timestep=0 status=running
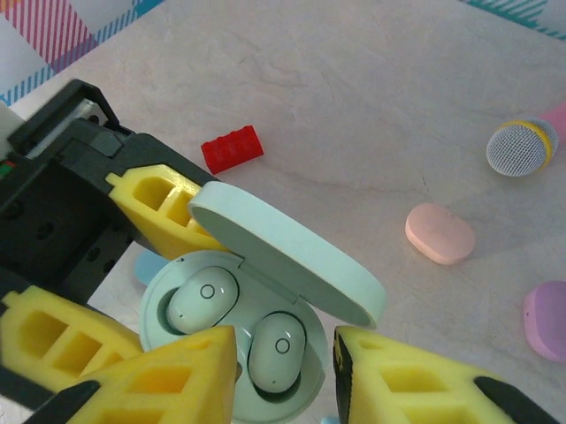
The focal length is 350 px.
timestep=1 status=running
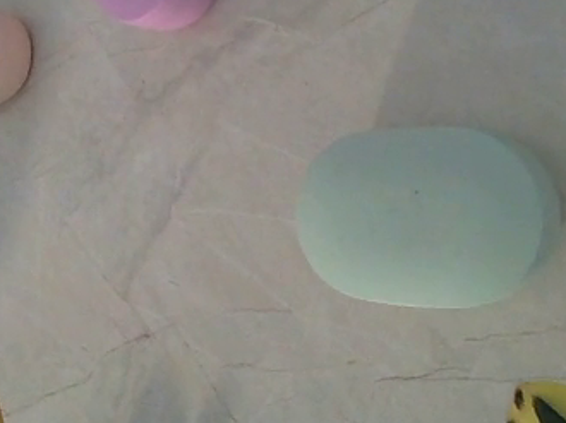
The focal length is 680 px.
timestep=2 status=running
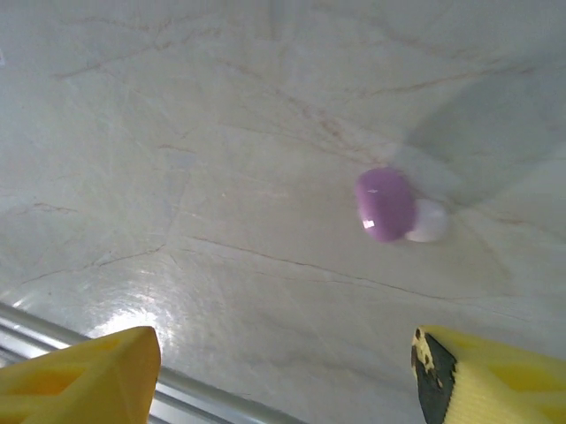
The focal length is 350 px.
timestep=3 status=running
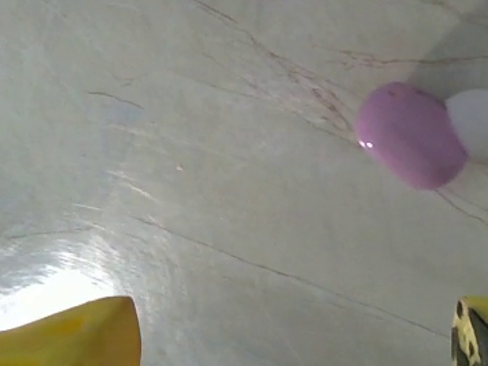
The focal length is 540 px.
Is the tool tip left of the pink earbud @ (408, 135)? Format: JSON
{"result": true}
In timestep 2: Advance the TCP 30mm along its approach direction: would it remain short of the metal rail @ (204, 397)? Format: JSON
{"result": true}
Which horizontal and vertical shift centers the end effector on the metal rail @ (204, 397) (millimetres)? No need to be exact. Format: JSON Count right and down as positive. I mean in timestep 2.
{"right_mm": -43, "down_mm": 104}
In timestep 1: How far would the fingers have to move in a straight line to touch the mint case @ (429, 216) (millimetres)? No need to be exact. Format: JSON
{"result_mm": 71}
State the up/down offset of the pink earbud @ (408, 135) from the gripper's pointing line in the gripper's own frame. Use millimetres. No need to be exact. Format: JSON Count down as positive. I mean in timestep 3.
{"down_mm": -27}
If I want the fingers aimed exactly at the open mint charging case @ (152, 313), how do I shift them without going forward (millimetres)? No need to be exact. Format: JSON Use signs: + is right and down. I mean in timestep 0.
{"right_mm": -38, "down_mm": -2}
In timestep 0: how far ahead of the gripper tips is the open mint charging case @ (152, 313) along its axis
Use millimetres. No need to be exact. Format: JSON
{"result_mm": 9}
